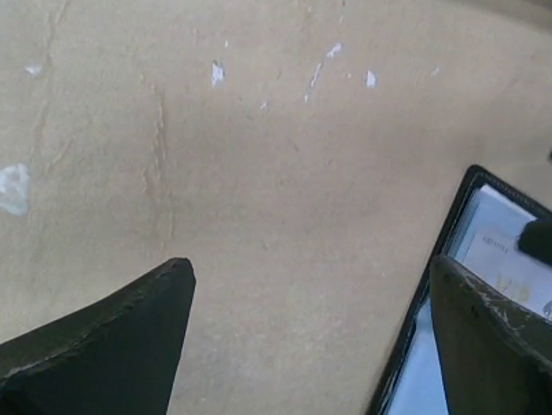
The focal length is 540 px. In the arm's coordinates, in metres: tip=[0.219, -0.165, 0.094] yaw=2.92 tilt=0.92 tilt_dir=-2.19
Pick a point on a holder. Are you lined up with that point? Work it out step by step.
Holder: pixel (422, 395)
Where the gripper would land, going straight down: (227, 239)
Gap right in the picture: about 0.095 m
Gap up in the picture: about -0.081 m
Picture right, in the arm's axes = (cos(yaw), sin(yaw)) = (cos(2.92), sin(2.92)) = (-0.976, 0.220)
Picture up, in the arm's axes = (-sin(yaw), cos(yaw)) = (-0.220, -0.976)
Move = gap right * picture right + gap up * picture up = 0.095 * (-0.976, 0.220) + (-0.081) * (-0.220, -0.976) = (-0.075, 0.100) m
New position = tip + move = (0.219, -0.165) + (-0.075, 0.100) = (0.144, -0.065) m
Length of the move = sqrt((-0.075)^2 + 0.100^2) = 0.125 m
Lined up (within 0.02 m)? 0.125 >= 0.02, so no
